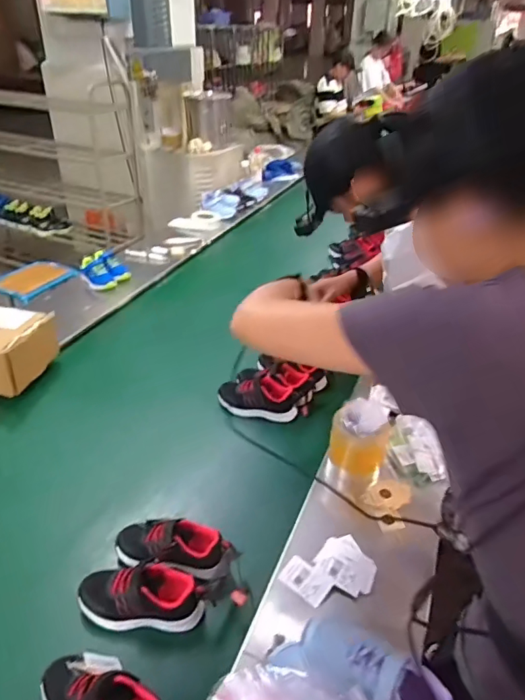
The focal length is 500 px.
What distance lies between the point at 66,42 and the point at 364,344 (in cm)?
253.2

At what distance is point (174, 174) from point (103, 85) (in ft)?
1.941

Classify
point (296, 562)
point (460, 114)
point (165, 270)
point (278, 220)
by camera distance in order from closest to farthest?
1. point (460, 114)
2. point (296, 562)
3. point (165, 270)
4. point (278, 220)

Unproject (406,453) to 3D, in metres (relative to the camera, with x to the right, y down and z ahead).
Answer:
(0.288, 0.207, 1.006)

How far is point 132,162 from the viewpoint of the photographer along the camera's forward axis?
8.400 feet

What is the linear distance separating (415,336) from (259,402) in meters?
0.666

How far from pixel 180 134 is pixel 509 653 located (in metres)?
2.219

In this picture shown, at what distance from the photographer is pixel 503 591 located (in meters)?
0.553

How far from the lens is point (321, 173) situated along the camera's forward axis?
1.088 meters

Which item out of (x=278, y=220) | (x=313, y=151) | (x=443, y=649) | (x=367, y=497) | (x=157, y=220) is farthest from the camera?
(x=157, y=220)

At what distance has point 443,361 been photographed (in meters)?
0.481

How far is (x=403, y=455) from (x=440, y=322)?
1.963 feet

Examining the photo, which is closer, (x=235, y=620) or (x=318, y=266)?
(x=235, y=620)

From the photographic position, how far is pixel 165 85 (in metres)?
2.158

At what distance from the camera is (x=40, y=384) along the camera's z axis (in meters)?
1.186

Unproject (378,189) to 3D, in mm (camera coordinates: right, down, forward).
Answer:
(223, -308, 965)

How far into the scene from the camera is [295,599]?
0.774m

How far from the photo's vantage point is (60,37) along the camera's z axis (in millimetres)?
2354

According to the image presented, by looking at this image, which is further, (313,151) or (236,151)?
(236,151)

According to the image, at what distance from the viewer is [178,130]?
224.1 centimetres

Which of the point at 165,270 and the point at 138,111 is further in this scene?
the point at 138,111

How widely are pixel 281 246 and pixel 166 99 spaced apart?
34.14 inches

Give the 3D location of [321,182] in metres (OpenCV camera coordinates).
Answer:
(0.129, -0.368, 1.100)
